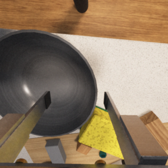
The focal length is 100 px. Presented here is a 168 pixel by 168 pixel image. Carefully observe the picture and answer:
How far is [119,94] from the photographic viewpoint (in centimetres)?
20.3

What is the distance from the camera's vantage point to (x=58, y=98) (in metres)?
0.208

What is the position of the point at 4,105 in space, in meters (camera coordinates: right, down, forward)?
(-0.138, 0.038, 0.177)

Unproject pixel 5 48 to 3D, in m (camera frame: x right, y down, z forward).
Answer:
(-0.111, -0.050, 0.143)

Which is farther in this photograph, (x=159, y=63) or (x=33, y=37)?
(x=159, y=63)

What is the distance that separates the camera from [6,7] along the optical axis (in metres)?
0.748

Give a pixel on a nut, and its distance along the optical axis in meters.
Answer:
(102, 154), 0.261 meters

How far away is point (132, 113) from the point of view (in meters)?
0.217

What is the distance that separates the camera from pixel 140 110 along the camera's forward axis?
213 millimetres

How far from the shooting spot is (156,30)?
2.462 feet

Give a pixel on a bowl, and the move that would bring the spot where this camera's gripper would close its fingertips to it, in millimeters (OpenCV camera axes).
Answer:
[42, 72], offset (-69, -40, 56)

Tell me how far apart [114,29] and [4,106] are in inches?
32.28

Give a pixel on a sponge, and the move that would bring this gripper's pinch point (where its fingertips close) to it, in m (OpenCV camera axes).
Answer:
(100, 133), offset (0.040, 0.076, 0.057)

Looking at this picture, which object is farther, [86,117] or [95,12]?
[95,12]

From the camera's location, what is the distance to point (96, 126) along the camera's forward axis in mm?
187

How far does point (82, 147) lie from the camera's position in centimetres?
22.1

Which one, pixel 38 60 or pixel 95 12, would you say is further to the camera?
pixel 95 12

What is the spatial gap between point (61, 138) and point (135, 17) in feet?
2.896

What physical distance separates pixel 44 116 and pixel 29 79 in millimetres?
79

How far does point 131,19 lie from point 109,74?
0.764m

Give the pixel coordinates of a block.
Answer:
[83, 148]
